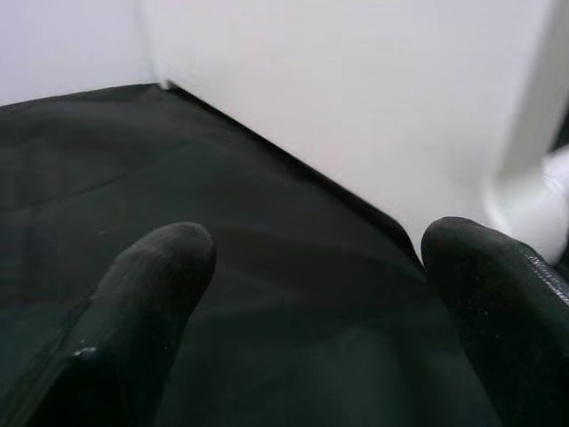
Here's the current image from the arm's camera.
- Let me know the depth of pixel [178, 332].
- Its depth is about 0.075 m.
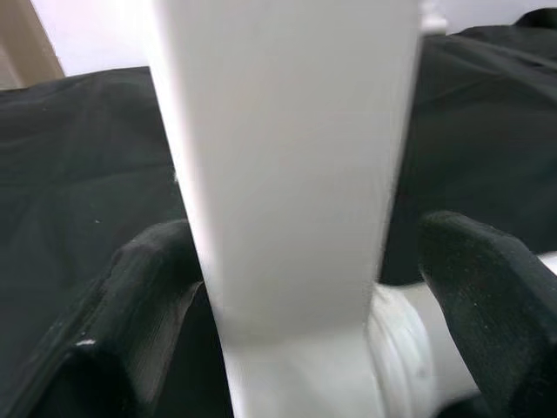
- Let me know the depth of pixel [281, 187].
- Its depth is about 0.062 m.
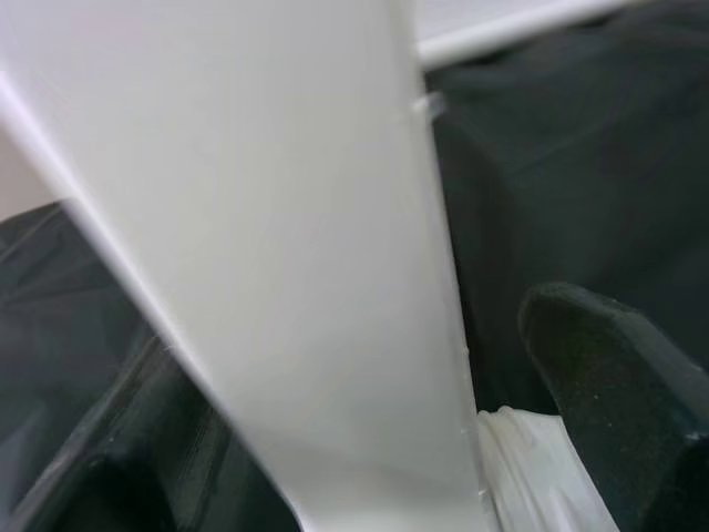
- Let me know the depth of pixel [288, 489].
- Its depth is about 0.075 m.
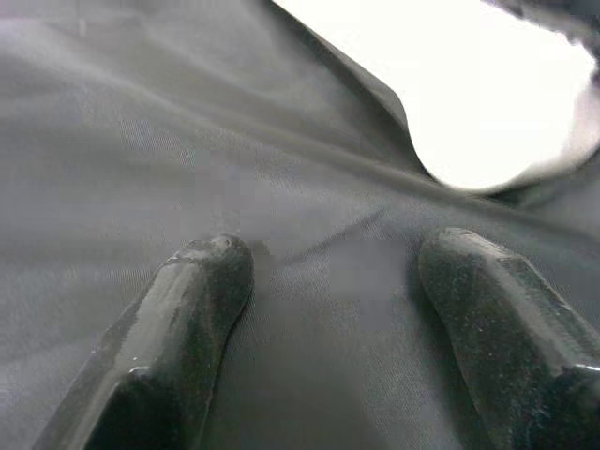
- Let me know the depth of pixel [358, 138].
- Its depth is about 0.142 m.
